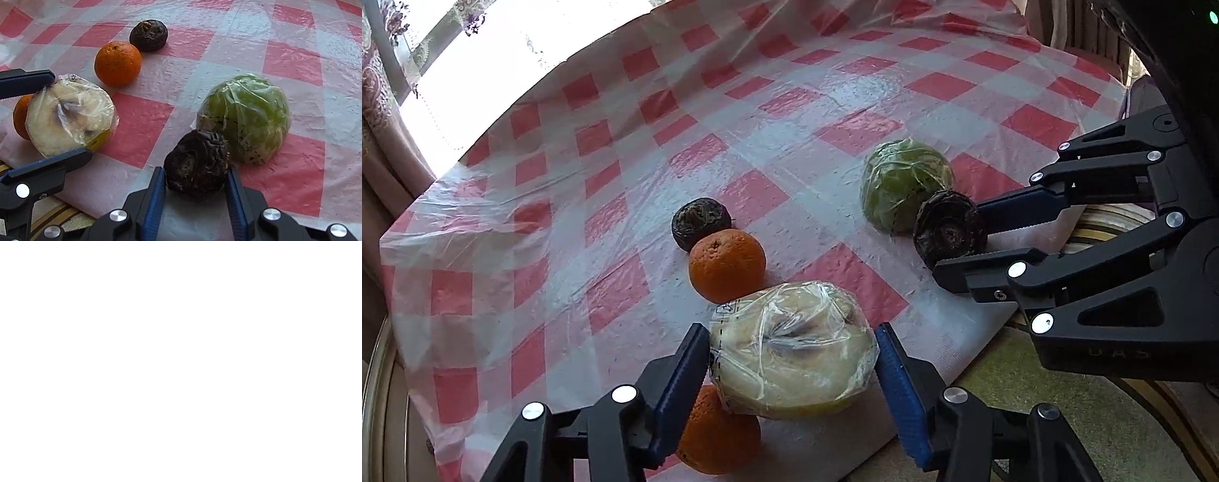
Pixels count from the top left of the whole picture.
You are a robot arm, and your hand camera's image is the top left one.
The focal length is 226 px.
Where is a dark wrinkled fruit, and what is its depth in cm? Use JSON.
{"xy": [197, 164], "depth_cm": 11.1}
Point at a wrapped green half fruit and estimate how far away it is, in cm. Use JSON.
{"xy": [244, 122], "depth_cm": 12.2}
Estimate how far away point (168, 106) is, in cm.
16.8
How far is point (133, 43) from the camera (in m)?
0.210
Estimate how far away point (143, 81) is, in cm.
18.8
